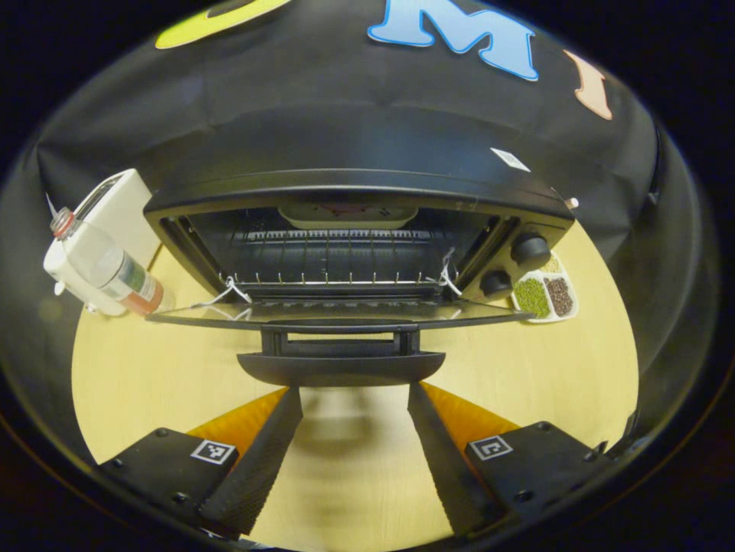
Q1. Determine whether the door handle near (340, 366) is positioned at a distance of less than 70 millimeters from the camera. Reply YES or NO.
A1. NO

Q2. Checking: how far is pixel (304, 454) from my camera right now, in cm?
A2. Approximately 17.9 centimeters

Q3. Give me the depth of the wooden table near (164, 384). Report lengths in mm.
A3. Approximately 195 millimeters

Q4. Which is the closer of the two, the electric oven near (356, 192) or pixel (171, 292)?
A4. The electric oven near (356, 192)

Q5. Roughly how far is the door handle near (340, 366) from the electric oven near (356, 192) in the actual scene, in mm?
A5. Approximately 104 millimeters

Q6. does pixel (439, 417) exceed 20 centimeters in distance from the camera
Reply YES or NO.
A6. NO

